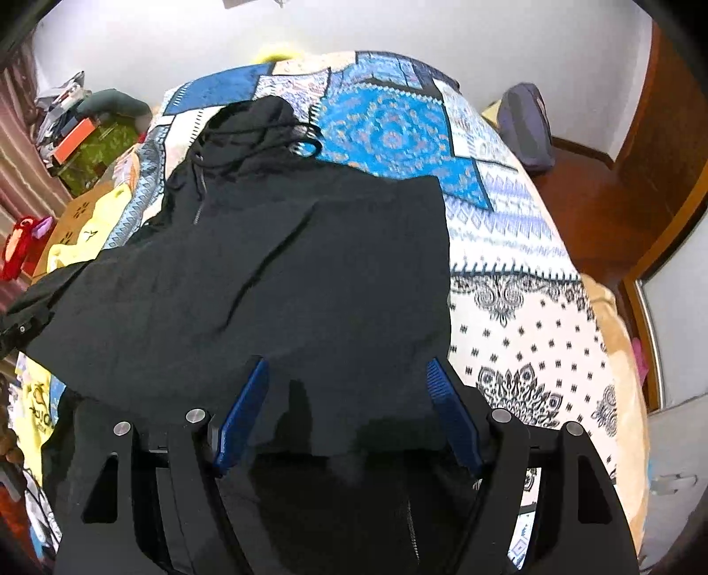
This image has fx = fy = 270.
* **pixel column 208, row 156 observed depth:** 281 mm
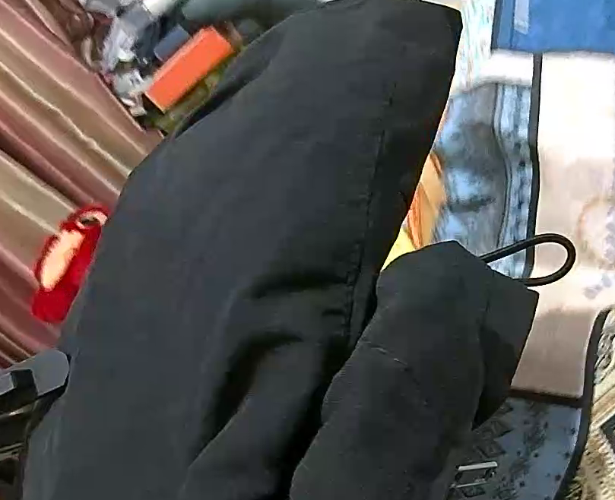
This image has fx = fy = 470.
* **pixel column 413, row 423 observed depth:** 85 mm
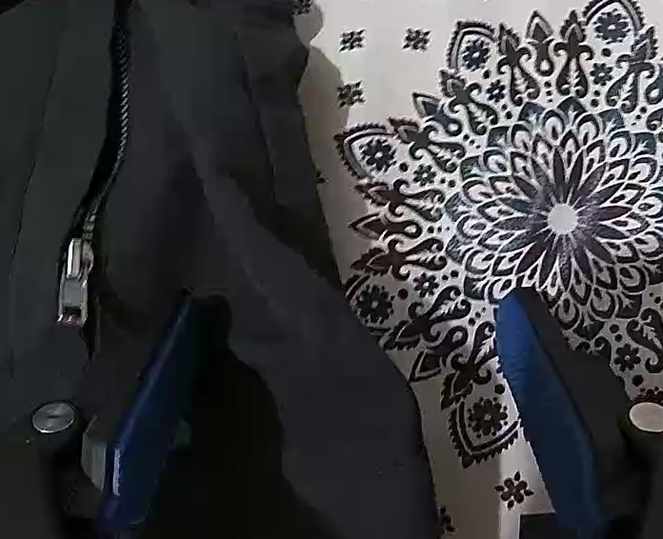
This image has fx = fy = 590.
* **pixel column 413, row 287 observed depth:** 129 mm
